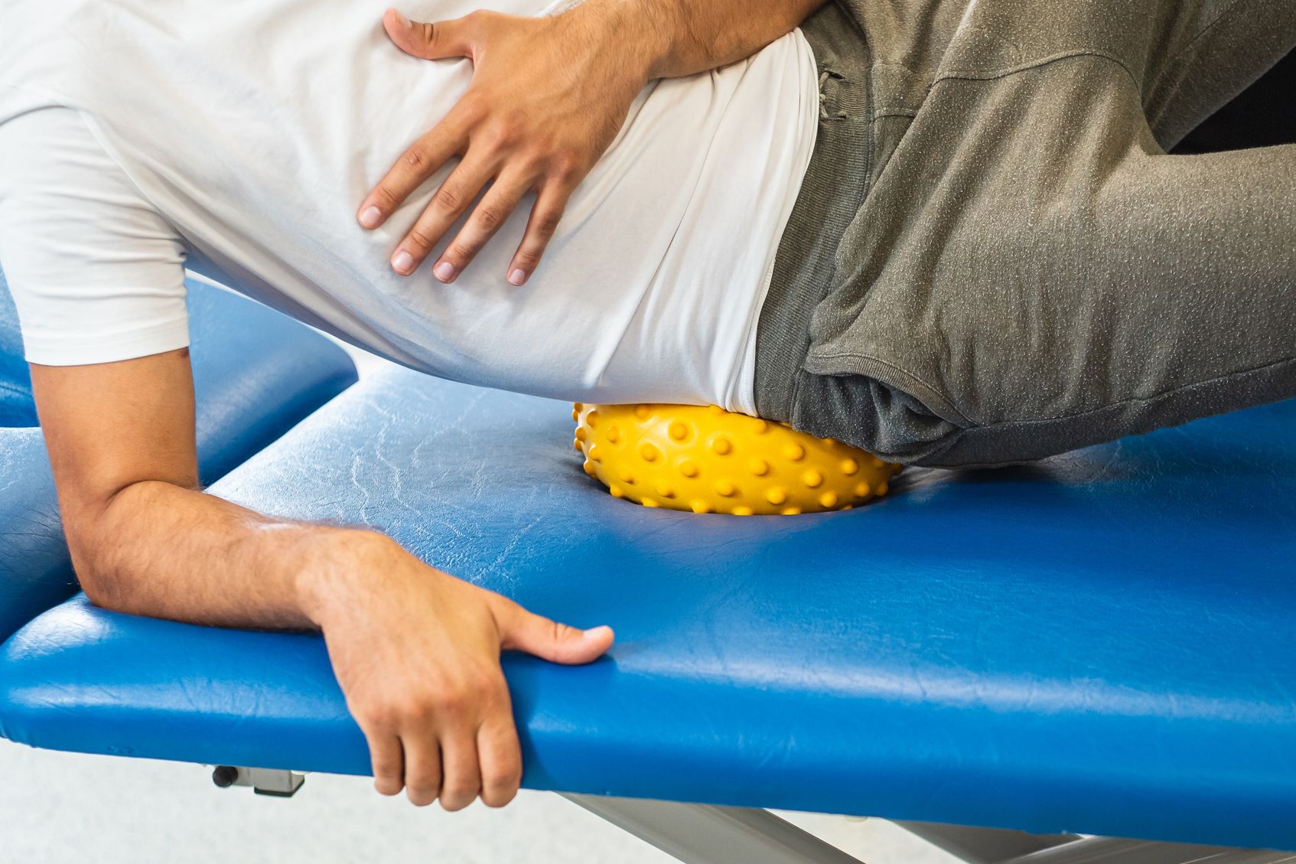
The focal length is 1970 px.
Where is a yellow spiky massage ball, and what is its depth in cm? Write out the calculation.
Location: (721, 462)
Edges: (574, 441), (886, 483)
Size in the image = √((886 − 574)² + (483 − 441)²) = 315 px
True size ≈ 17.5 cm
Distance from the camera = focal length × true size / size in the image = 1970 × 17.5 / 315 = 109.4 cm
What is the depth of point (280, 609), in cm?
93.4
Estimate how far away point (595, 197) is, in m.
1.052
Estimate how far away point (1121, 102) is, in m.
1.045
